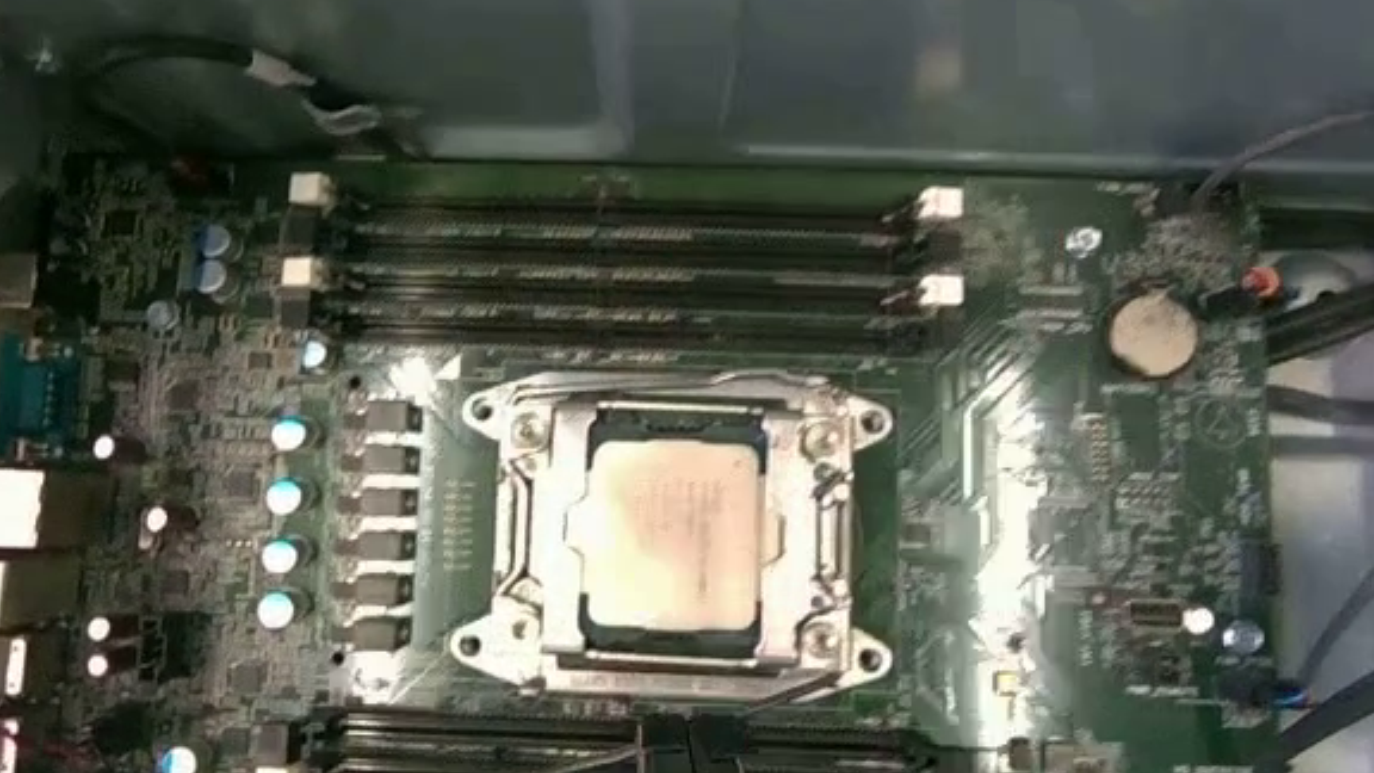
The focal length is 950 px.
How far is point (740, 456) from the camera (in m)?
0.22
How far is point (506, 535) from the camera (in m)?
0.23
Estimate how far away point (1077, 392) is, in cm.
23.1
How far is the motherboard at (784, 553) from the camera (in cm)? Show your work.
True size: about 29.1 cm
Endpoints: (75, 553), (1275, 553)
Size in the image = 1275 - 75 = 1200 px
Depth = focal length * true size / size in the image = 950 * 29.1 / 1200 = 23.0 cm
